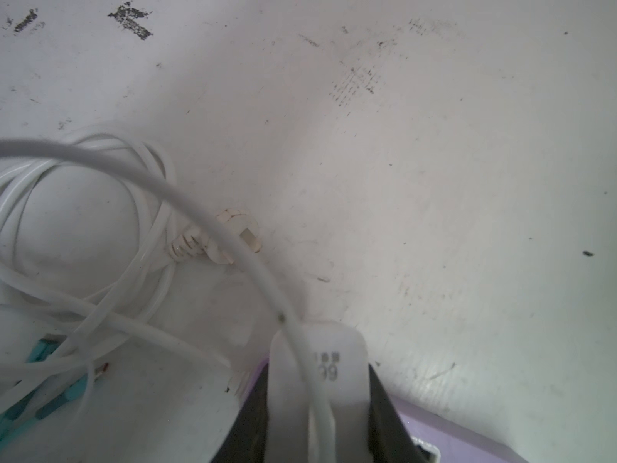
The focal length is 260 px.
camera-to-white plug at (334,361) distance - 76 mm
nearest pick (the surface at (503,46), the purple power strip at (453,430)) - The purple power strip at (453,430)
relative depth the surface at (90,165) wrt the surface at (196,425) - 42 mm
sensor-to-surface at (186,270) distance - 178 mm
